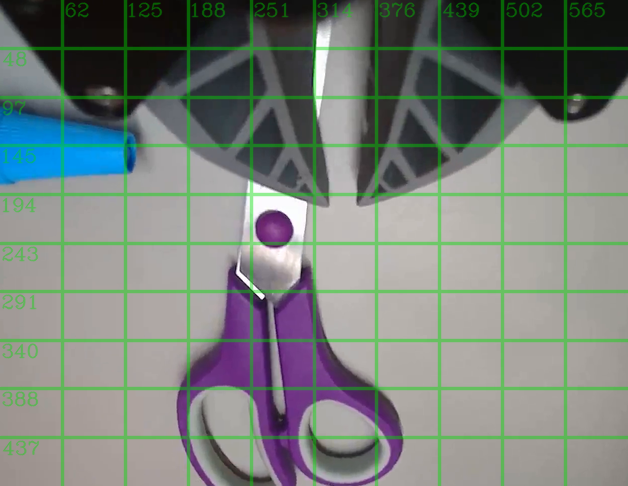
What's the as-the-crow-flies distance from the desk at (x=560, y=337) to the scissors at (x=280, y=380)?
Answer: 9.6 centimetres
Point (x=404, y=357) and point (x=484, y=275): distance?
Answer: 3.8 centimetres
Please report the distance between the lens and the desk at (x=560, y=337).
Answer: 15.4 centimetres
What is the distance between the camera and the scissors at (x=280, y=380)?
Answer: 16.2 centimetres
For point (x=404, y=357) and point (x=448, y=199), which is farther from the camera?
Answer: point (x=404, y=357)
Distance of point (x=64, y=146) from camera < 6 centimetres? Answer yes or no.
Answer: no
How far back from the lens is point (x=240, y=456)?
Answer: 18.0 centimetres
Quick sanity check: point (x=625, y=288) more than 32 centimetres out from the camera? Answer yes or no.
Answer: no
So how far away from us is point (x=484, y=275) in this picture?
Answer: 14.4 centimetres
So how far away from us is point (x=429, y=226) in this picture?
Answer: 13.6 centimetres
